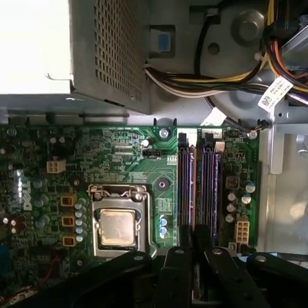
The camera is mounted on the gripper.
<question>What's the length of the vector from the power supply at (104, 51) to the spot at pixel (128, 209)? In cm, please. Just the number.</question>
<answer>14.8</answer>
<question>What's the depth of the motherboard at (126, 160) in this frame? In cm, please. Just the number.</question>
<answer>21.8</answer>
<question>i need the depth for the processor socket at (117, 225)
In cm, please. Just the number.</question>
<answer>22.1</answer>
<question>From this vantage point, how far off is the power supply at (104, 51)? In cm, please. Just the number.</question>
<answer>9.8</answer>
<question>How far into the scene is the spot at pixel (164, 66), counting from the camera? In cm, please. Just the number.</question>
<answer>21.4</answer>
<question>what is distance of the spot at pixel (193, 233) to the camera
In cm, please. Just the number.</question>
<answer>15.0</answer>
